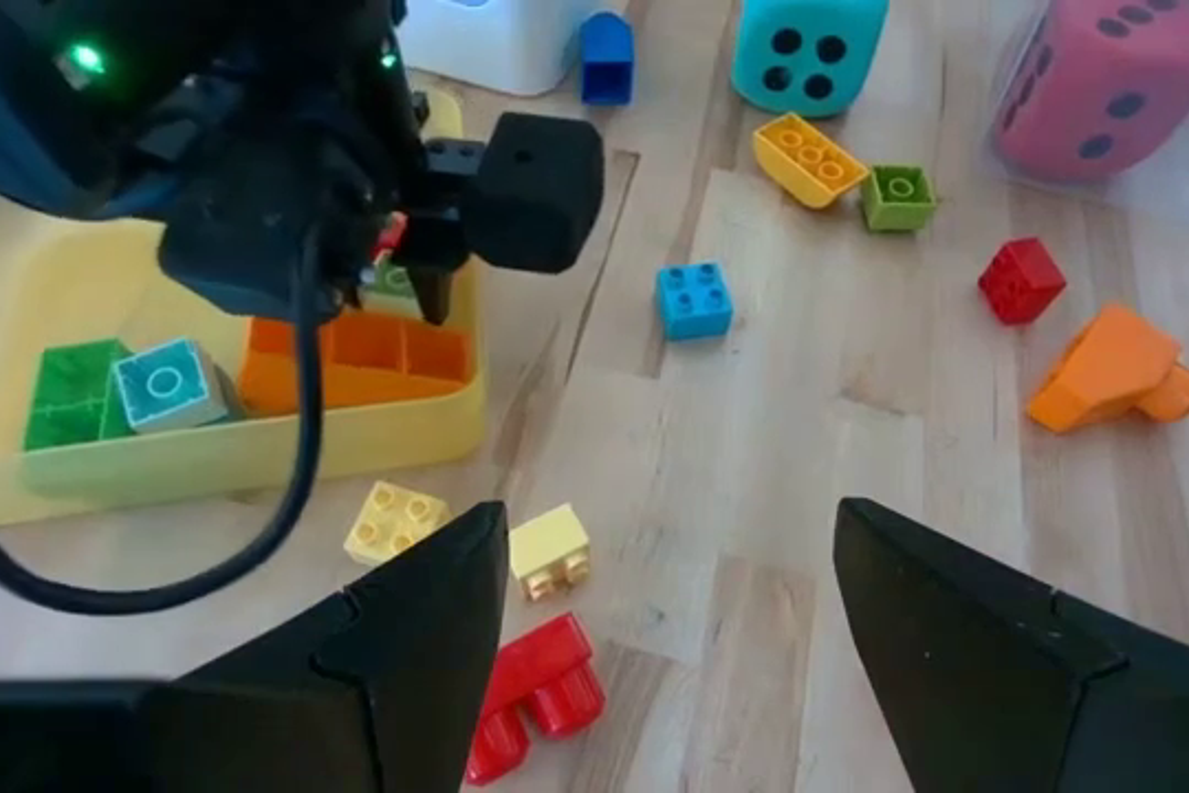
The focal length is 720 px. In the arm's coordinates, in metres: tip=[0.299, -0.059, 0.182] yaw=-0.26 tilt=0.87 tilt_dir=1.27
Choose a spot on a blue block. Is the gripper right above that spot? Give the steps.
Blue block: at (692, 296)
Where the gripper would land: (619, 701)
Offset right in the picture ≈ 0.037 m
Offset up in the picture ≈ 0.186 m
Picture right, in the arm's axes = (cos(yaw), sin(yaw)) = (cos(-0.26), sin(-0.26)) = (0.966, -0.257)
Picture up, in the arm's axes = (-sin(yaw), cos(yaw)) = (0.257, 0.966)
Move = offset right * picture right + offset up * picture up = 0.037 * (0.966, -0.257) + 0.186 * (0.257, 0.966) = (0.084, 0.170) m
New position = tip + move = (0.299, -0.059) + (0.084, 0.170) = (0.383, 0.111) m
Length of the move = sqrt(0.084^2 + 0.170^2) = 0.190 m
Lined up (within 0.02 m)? 0.190 >= 0.02, so no
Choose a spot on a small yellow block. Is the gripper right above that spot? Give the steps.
Small yellow block: at (551, 538)
Where the gripper would land: (619, 701)
Offset right in the picture ≈ -0.028 m
Offset up in the picture ≈ 0.057 m
Picture right, in the arm's axes = (cos(yaw), sin(yaw)) = (cos(-0.26), sin(-0.26)) = (0.966, -0.257)
Picture up, in the arm's axes = (-sin(yaw), cos(yaw)) = (0.257, 0.966)
Move = offset right * picture right + offset up * picture up = -0.028 * (0.966, -0.257) + 0.057 * (0.257, 0.966) = (-0.012, 0.062) m
New position = tip + move = (0.299, -0.059) + (-0.012, 0.062) = (0.287, 0.003) m
Length of the move = sqrt((-0.012)^2 + 0.062^2) = 0.063 m
Lined up (within 0.02 m)? 0.063 >= 0.02, so no
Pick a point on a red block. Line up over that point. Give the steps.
Red block: at (1020, 283)
Where the gripper would land: (619, 701)
Offset right in the picture ≈ 0.206 m
Offset up in the picture ≈ 0.195 m
Picture right, in the arm's axes = (cos(yaw), sin(yaw)) = (cos(-0.26), sin(-0.26)) = (0.966, -0.257)
Picture up, in the arm's axes = (-sin(yaw), cos(yaw)) = (0.257, 0.966)
Move = offset right * picture right + offset up * picture up = 0.206 * (0.966, -0.257) + 0.195 * (0.257, 0.966) = (0.249, 0.135) m
New position = tip + move = (0.299, -0.059) + (0.249, 0.135) = (0.548, 0.076) m
Length of the move = sqrt(0.249^2 + 0.135^2) = 0.283 m
Lined up before the move (within 0.02 m)? 0.283 >= 0.02, so no
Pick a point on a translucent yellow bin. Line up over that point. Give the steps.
Translucent yellow bin: at (86, 294)
Where the gripper would land: (619, 701)
Offset right in the picture ≈ -0.280 m
Offset up in the picture ≈ 0.199 m
Picture right, in the arm's axes = (cos(yaw), sin(yaw)) = (cos(-0.26), sin(-0.26)) = (0.966, -0.257)
Picture up, in the arm's axes = (-sin(yaw), cos(yaw)) = (0.257, 0.966)
Move = offset right * picture right + offset up * picture up = -0.280 * (0.966, -0.257) + 0.199 * (0.257, 0.966) = (-0.219, 0.264) m
New position = tip + move = (0.299, -0.059) + (-0.219, 0.264) = (0.080, 0.205) m
Length of the move = sqrt((-0.219)^2 + 0.264^2) = 0.343 m
Lined up before the move (within 0.02 m)? 0.343 >= 0.02, so no
